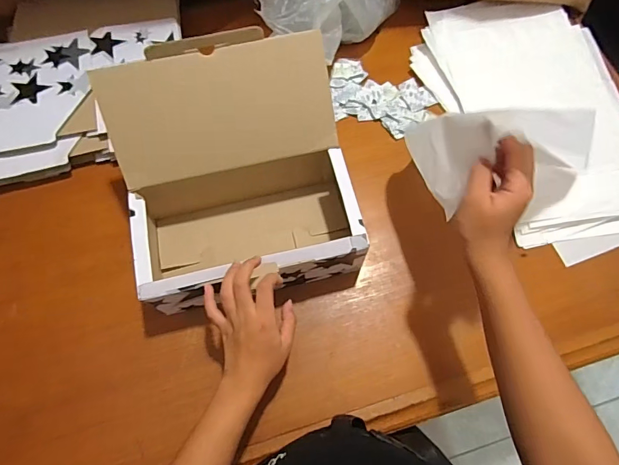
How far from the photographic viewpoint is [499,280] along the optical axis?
15.18 inches

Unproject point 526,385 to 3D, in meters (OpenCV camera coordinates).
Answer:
(0.188, 0.132, 0.362)

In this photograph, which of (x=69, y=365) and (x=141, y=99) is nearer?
(x=141, y=99)

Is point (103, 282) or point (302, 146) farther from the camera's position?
point (103, 282)

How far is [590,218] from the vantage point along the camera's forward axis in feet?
2.02

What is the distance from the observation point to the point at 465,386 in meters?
0.54

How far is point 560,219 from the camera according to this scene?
613 mm

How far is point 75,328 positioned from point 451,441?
3.340 ft

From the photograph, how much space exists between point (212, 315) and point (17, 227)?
38.1 cm

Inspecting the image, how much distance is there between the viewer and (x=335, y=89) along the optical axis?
70.4cm

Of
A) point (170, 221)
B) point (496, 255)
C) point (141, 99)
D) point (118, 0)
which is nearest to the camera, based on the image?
point (496, 255)

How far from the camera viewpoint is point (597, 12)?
1651mm

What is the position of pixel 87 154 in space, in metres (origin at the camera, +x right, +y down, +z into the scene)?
(-0.345, -0.121, 0.649)

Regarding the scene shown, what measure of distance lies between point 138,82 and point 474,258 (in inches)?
16.62

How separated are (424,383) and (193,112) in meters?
0.46

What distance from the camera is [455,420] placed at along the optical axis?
1162mm

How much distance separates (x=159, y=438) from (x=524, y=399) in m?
0.43

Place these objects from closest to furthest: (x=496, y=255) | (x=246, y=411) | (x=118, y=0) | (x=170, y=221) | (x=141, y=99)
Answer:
(x=496, y=255) < (x=246, y=411) < (x=141, y=99) < (x=170, y=221) < (x=118, y=0)

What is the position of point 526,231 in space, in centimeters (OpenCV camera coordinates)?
(31.6, -0.1, 61.0)

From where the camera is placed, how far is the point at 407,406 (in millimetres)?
539

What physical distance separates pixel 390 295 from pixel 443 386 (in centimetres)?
13.4

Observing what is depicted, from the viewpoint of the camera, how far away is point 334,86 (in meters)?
0.71

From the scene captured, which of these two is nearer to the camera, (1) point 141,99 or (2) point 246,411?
(2) point 246,411
